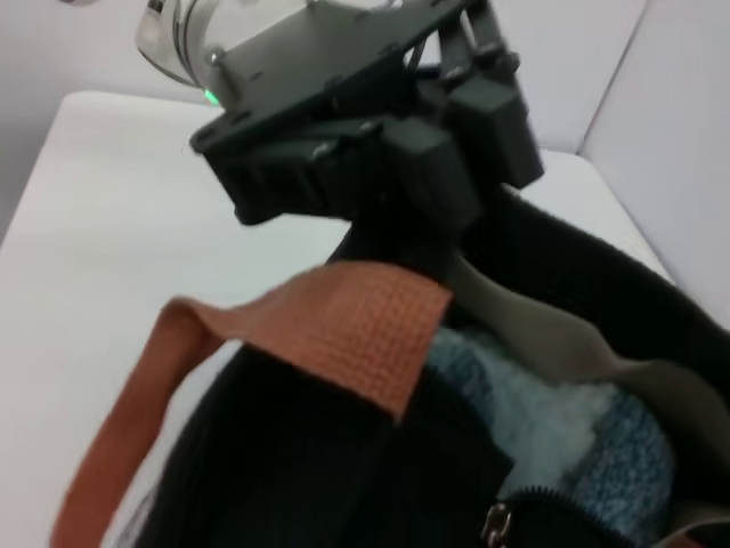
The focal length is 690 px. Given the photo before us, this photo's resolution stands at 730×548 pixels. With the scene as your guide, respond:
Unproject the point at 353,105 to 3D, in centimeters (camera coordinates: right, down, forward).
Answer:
(-0.5, -4.1, 16.6)

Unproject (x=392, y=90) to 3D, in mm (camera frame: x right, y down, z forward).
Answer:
(5, -45, 168)

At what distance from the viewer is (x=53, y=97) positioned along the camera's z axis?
719mm

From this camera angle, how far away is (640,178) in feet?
2.49

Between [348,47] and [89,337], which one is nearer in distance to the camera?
[348,47]

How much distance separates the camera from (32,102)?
72.0 centimetres

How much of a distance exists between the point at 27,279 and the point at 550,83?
58.4 centimetres

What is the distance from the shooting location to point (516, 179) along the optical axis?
13.3 cm

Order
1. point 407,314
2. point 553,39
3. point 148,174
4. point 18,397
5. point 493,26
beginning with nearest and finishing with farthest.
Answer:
point 407,314
point 493,26
point 18,397
point 148,174
point 553,39

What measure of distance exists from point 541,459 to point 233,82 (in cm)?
14.6

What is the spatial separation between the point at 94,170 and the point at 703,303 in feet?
1.88

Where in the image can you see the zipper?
[560, 501]

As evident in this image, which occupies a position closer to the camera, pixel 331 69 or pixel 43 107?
pixel 331 69

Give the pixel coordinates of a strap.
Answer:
(342, 319)

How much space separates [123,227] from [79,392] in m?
0.17

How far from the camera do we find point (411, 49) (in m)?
0.17

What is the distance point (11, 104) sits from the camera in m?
0.72

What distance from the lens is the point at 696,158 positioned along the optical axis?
0.68m

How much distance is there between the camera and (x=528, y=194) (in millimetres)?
759
